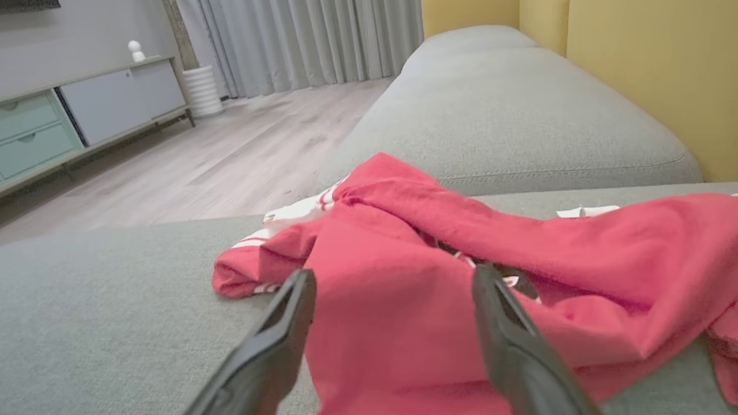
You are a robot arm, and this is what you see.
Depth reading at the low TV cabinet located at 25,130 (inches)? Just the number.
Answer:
73.3
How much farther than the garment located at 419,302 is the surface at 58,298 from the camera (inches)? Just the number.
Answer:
6.8
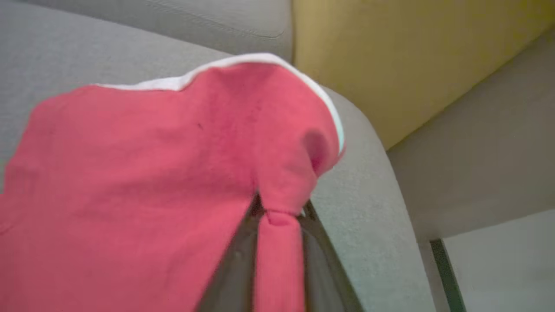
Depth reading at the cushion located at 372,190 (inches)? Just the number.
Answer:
9.5
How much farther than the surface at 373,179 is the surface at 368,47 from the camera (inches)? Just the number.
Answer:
2.2
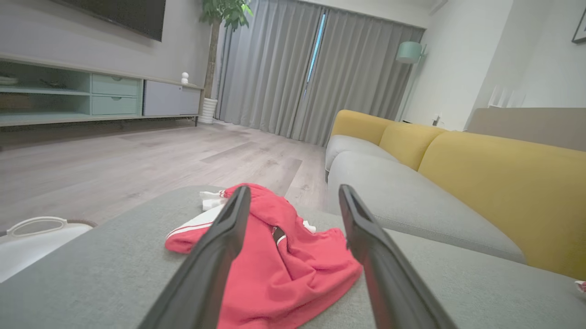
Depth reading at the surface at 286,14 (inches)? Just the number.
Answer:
129.6
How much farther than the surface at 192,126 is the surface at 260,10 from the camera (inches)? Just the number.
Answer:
20.7
